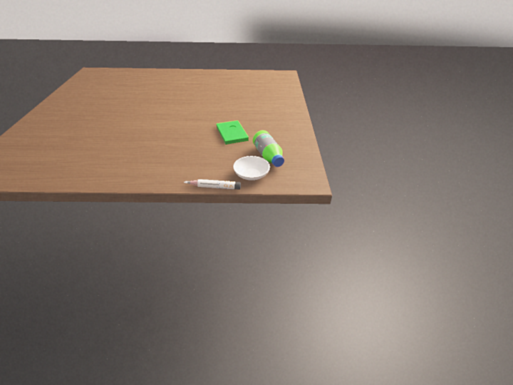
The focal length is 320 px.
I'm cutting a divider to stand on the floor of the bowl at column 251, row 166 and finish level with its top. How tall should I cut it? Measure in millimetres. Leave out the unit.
23
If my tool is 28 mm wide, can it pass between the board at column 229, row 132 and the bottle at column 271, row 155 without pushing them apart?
Yes
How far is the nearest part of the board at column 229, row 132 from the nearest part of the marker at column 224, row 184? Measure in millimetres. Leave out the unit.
184
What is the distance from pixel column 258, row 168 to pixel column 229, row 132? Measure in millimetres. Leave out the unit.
189
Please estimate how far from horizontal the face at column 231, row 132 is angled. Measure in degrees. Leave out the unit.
1
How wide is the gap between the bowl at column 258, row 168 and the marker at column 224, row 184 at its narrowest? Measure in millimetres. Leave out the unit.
14
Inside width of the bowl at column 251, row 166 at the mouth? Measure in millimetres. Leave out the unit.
87
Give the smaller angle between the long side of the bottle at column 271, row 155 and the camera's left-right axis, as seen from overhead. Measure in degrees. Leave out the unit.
69
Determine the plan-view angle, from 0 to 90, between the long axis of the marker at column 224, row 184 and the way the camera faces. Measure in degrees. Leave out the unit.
86
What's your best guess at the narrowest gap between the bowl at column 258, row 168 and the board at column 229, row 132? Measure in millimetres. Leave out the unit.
114
